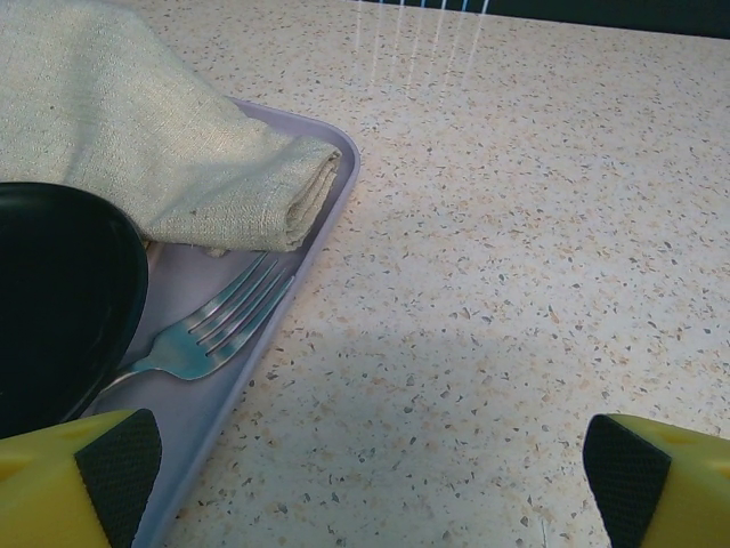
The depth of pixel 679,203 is 10.0 in.
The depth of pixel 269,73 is 11.9 in.
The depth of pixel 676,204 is 10.0 in.
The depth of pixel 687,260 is 8.9 in.
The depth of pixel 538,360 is 7.2 in.
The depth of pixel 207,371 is 6.4 in.
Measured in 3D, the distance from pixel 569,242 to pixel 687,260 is 2.4 in.
